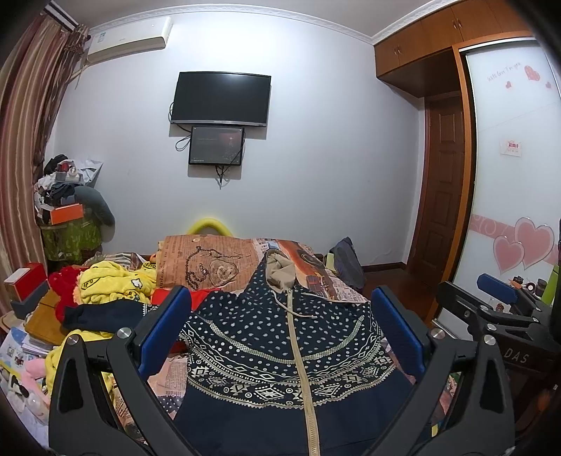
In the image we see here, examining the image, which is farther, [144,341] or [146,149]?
[146,149]

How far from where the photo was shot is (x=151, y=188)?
4.753 ft

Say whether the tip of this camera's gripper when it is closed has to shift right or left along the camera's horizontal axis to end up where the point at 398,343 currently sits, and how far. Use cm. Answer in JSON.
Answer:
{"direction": "right", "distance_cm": 5.5}

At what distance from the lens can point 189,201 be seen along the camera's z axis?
155.8cm

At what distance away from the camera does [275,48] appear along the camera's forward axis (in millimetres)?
1372

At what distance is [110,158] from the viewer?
50.46 inches

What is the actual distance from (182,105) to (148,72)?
0.541 metres

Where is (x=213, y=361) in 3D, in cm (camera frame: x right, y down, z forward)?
(-14.2, 28.4, 37.1)

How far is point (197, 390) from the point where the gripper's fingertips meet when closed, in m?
0.348

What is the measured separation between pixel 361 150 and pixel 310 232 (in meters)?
0.901

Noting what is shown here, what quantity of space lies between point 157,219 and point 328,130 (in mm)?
1595

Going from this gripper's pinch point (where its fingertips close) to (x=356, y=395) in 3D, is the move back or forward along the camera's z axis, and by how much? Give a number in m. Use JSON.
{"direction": "forward", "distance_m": 0.120}

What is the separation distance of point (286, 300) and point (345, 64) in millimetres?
2071

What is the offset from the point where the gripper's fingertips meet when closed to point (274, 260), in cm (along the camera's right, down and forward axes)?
(-2.5, 9.6, 70.6)

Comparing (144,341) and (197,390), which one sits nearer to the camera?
(144,341)

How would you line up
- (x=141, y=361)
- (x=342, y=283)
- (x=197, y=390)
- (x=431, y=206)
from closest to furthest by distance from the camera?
(x=141, y=361), (x=197, y=390), (x=342, y=283), (x=431, y=206)

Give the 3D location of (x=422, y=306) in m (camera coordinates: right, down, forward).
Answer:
(1.214, 0.683, 1.470)

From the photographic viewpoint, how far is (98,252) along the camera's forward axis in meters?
1.340

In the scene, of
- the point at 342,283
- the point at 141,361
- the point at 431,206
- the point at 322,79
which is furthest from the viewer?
the point at 431,206

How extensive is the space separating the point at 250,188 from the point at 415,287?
182.6cm

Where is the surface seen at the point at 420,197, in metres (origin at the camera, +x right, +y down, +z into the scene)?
(1.541, -0.319, 2.001)

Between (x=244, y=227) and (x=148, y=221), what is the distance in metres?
0.803

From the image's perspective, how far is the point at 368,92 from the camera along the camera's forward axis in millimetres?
1669

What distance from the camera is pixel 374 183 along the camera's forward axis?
6.307 ft

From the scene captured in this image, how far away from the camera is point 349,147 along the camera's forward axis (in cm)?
176.9

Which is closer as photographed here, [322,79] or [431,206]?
[322,79]

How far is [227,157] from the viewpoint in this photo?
1469 millimetres
